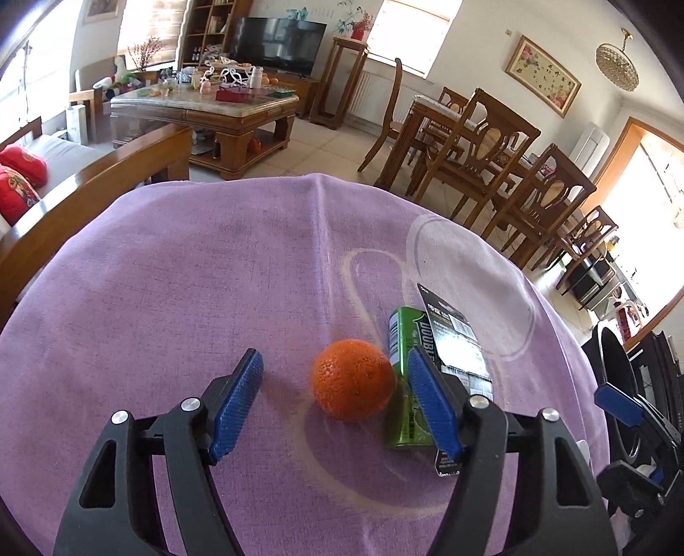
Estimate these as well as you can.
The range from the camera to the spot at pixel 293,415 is 11 cm.
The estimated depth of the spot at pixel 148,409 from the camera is 9 cm.
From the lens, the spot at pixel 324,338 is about 14 cm away.
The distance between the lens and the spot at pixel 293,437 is 10 cm.
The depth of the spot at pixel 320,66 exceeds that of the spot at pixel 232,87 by 99 cm.
